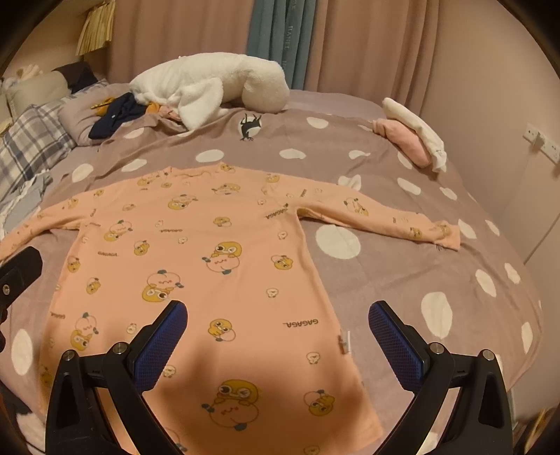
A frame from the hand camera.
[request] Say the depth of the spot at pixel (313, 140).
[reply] 20.8 inches
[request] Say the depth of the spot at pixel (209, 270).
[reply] 8.9 inches
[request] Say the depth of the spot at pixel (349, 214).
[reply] 12.4 inches
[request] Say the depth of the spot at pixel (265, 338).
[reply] 7.1 inches
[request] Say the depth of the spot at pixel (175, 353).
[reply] 6.0 inches
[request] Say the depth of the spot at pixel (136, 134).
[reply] 17.0 inches
